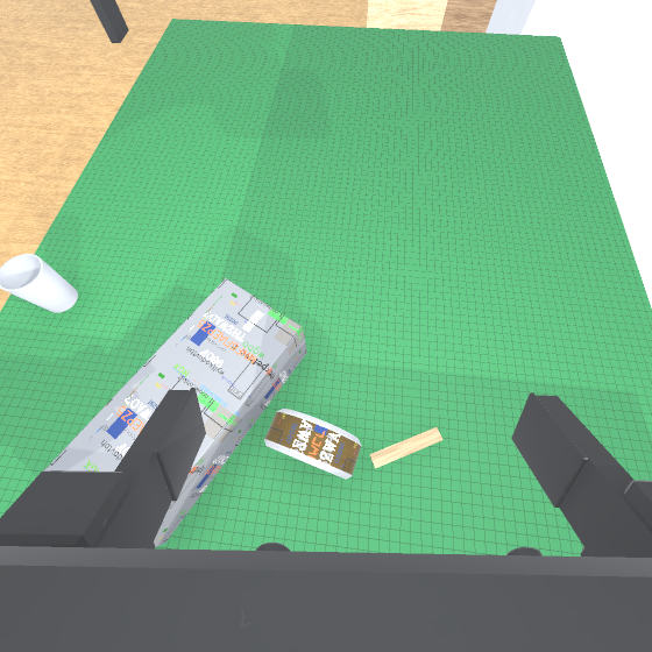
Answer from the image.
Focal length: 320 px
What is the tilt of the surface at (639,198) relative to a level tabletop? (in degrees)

90 degrees

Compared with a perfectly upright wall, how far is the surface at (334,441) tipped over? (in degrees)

63 degrees

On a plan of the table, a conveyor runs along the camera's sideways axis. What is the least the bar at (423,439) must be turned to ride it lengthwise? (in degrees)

21 degrees

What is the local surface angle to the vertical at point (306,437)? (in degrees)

85 degrees

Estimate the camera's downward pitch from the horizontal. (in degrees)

66 degrees

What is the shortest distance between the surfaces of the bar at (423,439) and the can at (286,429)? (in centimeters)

2.5 centimetres

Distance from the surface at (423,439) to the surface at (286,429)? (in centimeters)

15.3 centimetres

